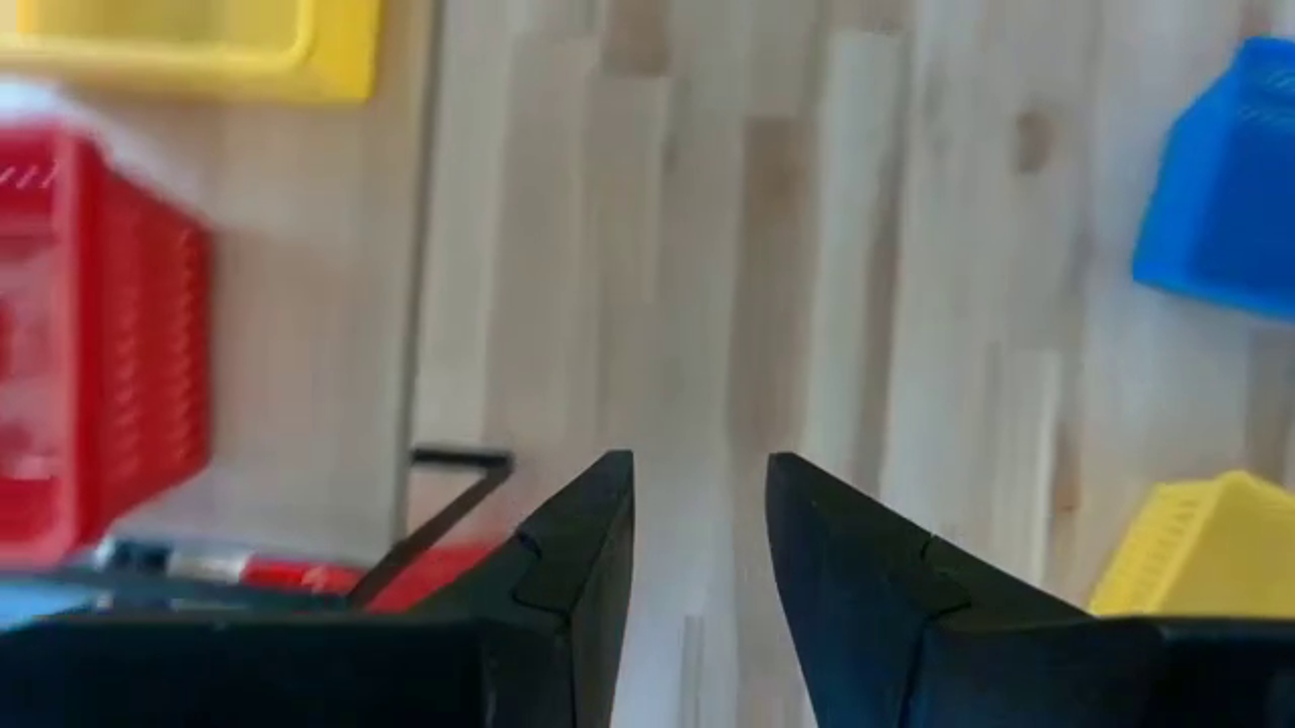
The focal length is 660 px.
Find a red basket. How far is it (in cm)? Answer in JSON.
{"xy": [92, 344], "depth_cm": 16.9}
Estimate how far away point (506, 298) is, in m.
0.371
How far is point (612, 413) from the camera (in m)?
0.367
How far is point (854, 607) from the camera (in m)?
0.072
